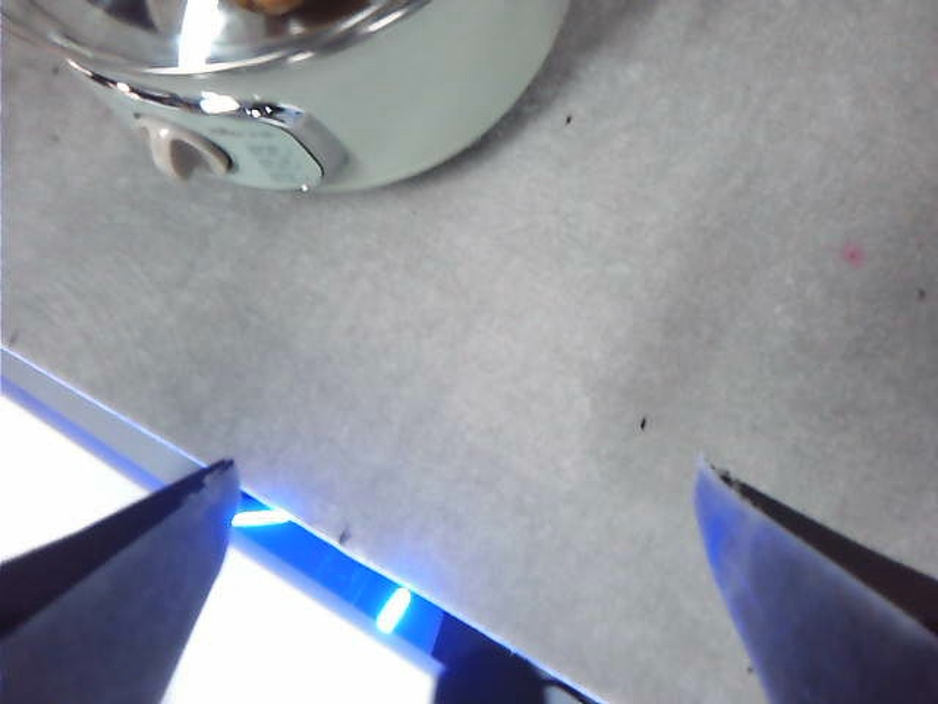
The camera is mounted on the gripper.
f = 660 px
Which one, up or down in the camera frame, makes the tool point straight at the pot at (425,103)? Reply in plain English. To be aimed dead at the pot at (425,103), I should move in my camera view up.
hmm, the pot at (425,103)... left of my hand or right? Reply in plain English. With the gripper as reference, the pot at (425,103) sits to the left.
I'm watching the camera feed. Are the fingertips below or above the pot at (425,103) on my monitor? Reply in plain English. In the image, the fingertips are below the pot at (425,103).
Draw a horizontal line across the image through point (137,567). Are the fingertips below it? No.
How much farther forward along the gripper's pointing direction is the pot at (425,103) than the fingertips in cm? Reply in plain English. Counting only the direction the gripper points, the pot at (425,103) is ahead of the jaw tips by 18.2 cm.
